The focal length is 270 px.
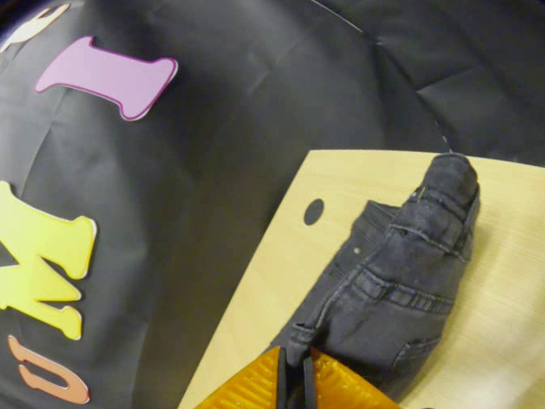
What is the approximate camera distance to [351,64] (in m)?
0.646

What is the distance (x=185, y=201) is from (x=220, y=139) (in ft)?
0.544

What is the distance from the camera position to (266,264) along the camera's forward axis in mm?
578

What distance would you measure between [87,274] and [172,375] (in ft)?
1.359

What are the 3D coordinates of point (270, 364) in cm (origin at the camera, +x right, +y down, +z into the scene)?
(-0.2, 8.3, 10.3)

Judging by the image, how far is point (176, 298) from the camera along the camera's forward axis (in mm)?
552

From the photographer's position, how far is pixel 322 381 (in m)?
0.086

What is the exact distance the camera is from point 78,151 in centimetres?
39.1

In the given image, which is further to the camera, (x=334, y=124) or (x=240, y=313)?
(x=334, y=124)

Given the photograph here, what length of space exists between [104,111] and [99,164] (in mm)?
117

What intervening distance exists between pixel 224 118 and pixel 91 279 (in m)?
0.466

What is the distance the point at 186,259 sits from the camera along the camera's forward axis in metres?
0.557

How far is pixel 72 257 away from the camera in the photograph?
1.321ft

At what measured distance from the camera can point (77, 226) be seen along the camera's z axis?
0.408 m

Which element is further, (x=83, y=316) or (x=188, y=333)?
(x=188, y=333)

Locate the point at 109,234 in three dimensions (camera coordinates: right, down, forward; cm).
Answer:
(-31.5, 4.7, 44.7)

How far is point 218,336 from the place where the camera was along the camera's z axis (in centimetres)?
60.2

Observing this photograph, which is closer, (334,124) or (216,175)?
(216,175)

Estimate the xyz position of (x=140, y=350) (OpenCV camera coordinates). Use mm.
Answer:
(-333, 376, 497)

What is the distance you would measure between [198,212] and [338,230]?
0.970 feet

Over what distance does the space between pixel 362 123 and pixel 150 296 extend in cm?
76.5
